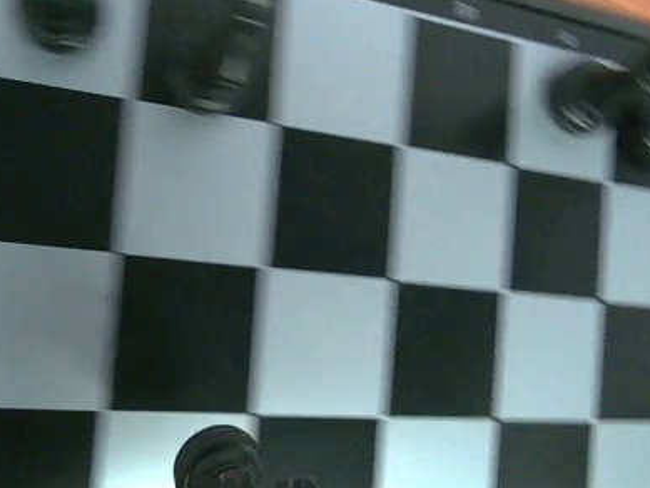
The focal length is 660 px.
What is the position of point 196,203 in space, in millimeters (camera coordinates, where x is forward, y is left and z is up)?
(135, 27, 8)

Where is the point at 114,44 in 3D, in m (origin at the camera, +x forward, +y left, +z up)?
(0.130, 0.042, 0.040)

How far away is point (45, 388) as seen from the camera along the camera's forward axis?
119 millimetres

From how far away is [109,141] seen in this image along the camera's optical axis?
0.419 feet

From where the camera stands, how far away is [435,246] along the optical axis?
0.521 ft

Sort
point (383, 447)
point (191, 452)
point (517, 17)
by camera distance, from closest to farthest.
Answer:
1. point (191, 452)
2. point (383, 447)
3. point (517, 17)

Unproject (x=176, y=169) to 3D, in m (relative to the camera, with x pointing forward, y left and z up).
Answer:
(0.133, 0.031, 0.015)

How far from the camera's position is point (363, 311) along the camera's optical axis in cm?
15.0

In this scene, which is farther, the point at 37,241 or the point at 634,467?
the point at 634,467

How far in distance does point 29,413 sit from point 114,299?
27mm

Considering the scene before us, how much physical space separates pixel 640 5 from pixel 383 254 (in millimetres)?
130

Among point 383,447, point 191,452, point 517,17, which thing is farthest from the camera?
point 517,17

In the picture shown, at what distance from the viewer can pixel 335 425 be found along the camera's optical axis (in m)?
0.145

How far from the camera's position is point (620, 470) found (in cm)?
18.0

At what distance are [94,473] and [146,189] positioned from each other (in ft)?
0.189

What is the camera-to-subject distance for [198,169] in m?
0.135

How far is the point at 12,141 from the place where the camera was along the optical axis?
0.120m

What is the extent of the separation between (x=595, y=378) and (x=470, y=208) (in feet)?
0.191

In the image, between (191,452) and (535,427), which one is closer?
(191,452)

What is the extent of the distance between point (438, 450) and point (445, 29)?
0.330ft

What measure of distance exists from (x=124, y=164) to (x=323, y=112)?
46 mm

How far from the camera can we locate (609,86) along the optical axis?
166mm
